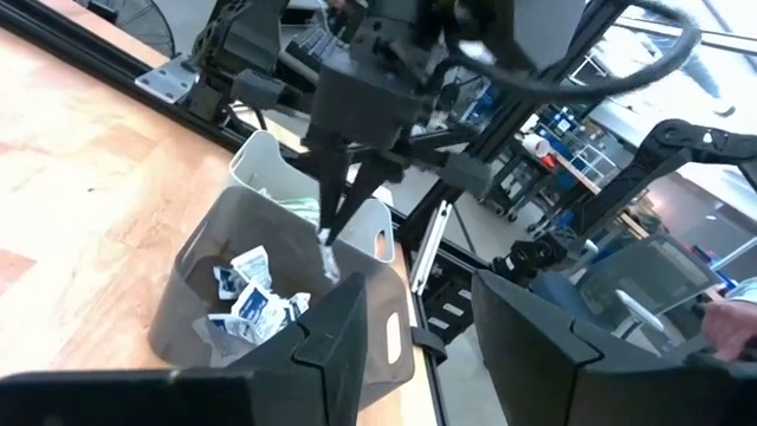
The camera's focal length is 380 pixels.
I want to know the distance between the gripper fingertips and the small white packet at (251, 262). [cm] About 25.8 cm
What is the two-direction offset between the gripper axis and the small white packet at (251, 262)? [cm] 12.5 cm to the left; 9.6 cm down
